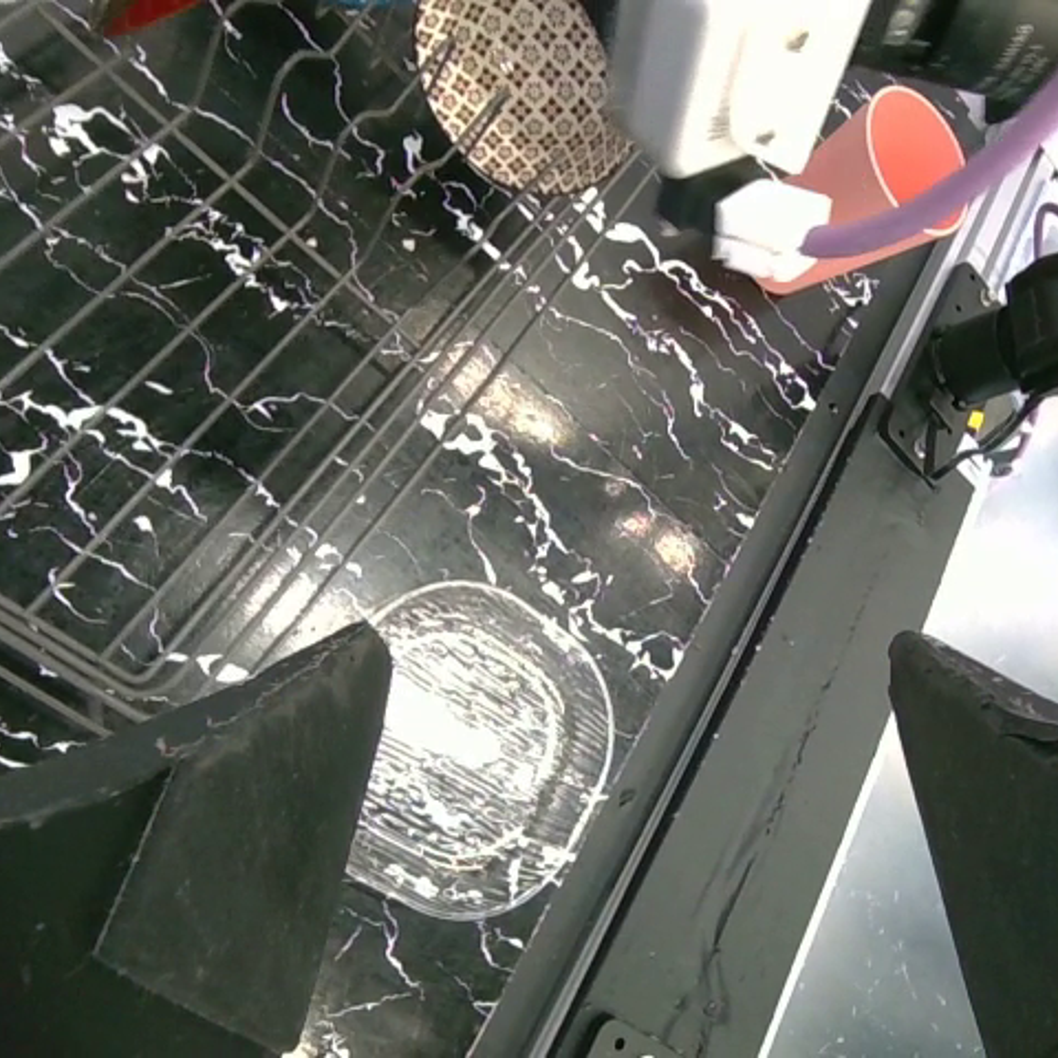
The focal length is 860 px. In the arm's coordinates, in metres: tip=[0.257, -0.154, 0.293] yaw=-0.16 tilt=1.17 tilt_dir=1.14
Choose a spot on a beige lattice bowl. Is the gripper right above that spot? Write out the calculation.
Beige lattice bowl: at (523, 89)
Where the gripper would land: (300, 697)
Gap right in the image ≈ 0.060 m
Gap up in the image ≈ 0.297 m
Image right, in the arm's axes = (cos(yaw), sin(yaw)) = (cos(-0.16), sin(-0.16)) = (0.987, -0.159)
Image up, in the arm's axes = (-sin(yaw), cos(yaw)) = (0.159, 0.987)
Move = gap right · image right + gap up · image up = 0.060 · (0.987, -0.159) + 0.297 · (0.159, 0.987) = (0.106, 0.284) m
Goal = tip + move = (0.257, -0.154) + (0.106, 0.284) = (0.363, 0.130) m
Length of the move = √(0.106² + 0.284²) = 0.303 m
Lined up (within 0.02 m)? 0.303 ≥ 0.02, so no
